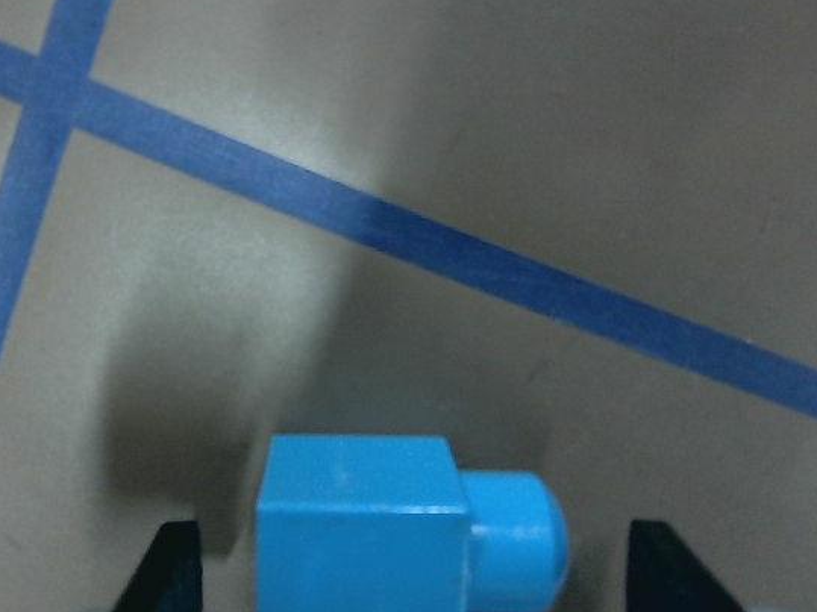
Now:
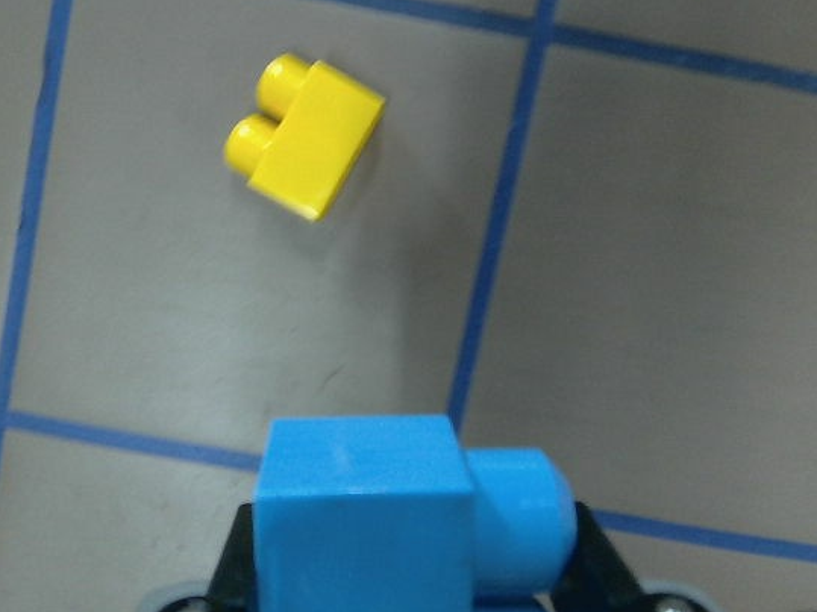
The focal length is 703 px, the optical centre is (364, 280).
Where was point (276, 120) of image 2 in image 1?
out of view
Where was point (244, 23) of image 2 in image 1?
out of view
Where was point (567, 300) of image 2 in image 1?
out of view
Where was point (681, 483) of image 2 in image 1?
out of view
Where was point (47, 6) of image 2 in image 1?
out of view
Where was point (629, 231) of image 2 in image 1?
out of view
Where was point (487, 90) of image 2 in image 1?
out of view
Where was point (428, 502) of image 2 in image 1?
moved
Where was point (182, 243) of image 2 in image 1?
out of view
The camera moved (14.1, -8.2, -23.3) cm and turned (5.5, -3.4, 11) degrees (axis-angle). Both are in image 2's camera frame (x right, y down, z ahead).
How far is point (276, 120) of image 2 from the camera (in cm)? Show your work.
In image 1: out of view, so can't triangulate
Depth by eye: about 35.1 cm
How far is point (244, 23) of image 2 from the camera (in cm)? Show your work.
In image 1: out of view, so can't triangulate
Depth by eye: about 35.1 cm
